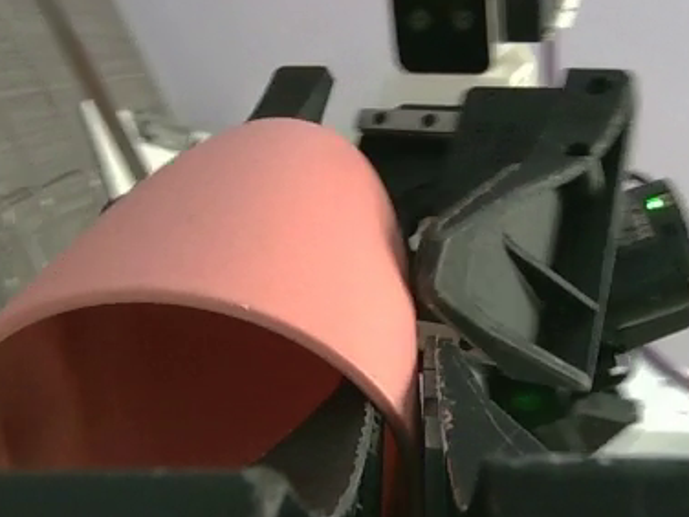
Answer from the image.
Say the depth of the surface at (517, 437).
It's roughly 0.089 m from the lens.

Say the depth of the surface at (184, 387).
It's roughly 0.161 m from the lens.

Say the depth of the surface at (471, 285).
It's roughly 0.152 m from the lens.

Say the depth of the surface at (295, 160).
It's roughly 0.150 m from the lens.

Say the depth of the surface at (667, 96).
It's roughly 0.694 m from the lens.

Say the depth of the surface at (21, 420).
It's roughly 0.131 m from the lens.

